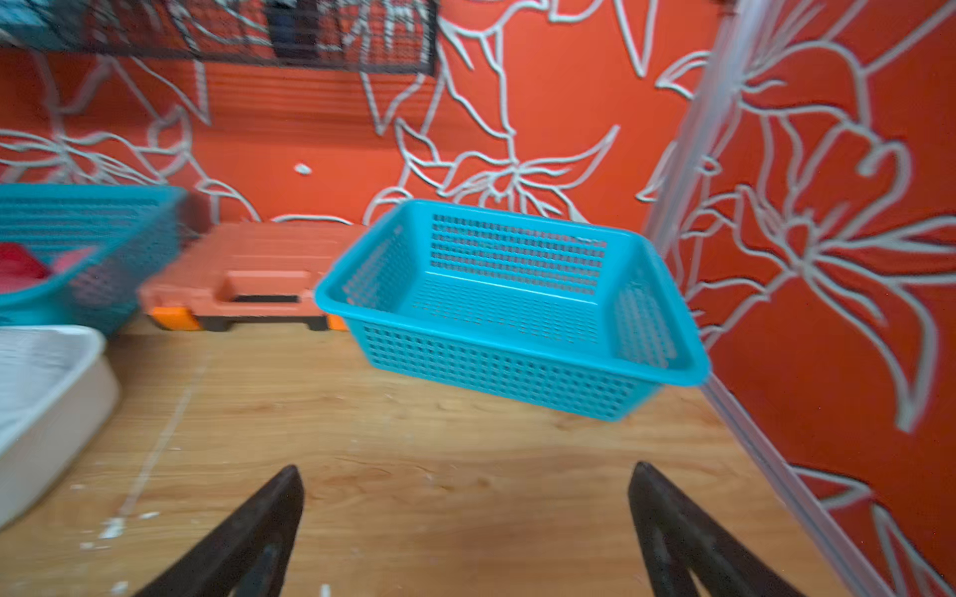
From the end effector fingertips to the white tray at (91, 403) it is 0.387 metres.
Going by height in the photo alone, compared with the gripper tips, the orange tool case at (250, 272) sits higher.
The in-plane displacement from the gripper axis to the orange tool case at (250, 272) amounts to 0.274 metres to the left and 0.079 metres down.
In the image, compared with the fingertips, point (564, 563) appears lower.
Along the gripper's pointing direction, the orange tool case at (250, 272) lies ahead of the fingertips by 0.319 metres.
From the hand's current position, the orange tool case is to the left.
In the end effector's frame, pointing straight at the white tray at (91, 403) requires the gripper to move down.
